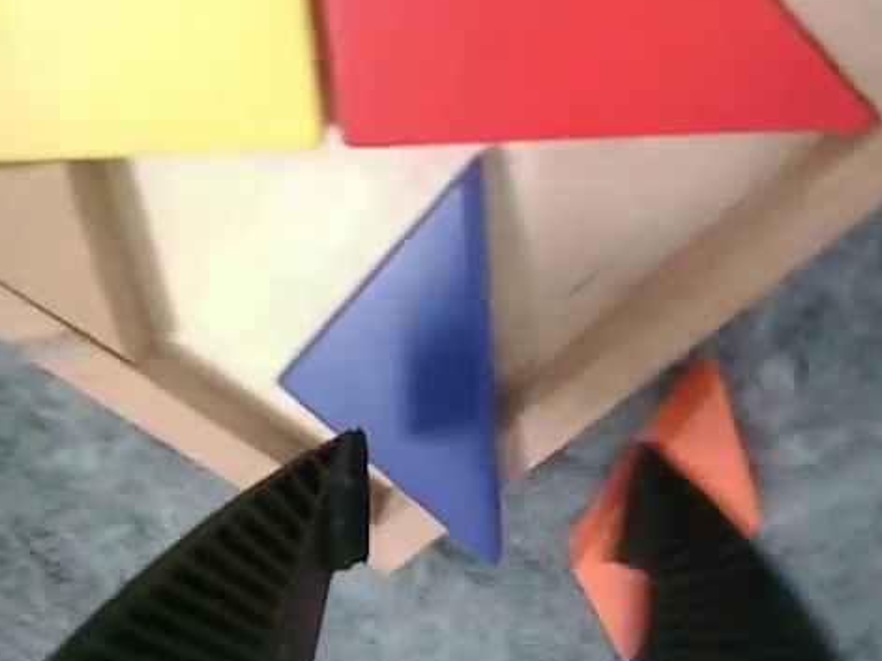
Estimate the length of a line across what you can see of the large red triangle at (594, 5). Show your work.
True size ≈ 5.5 cm
Edges: (324, 13), (777, 0)
Size in the image = sqrt((777 - 324)^2 + (13 - 0)^2) = 453 px
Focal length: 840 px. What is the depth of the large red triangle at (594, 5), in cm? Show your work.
Depth = focal length * true size / size in the image = 840 * 5.5 / 453 = 10.2 cm
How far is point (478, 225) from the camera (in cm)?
12.2
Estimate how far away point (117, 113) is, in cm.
11.3
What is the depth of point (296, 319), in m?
0.14
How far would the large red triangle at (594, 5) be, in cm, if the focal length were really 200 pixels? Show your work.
Depth = focal length * true size / size in the image = 200 * 5.5 / 453 = 2.4 cm
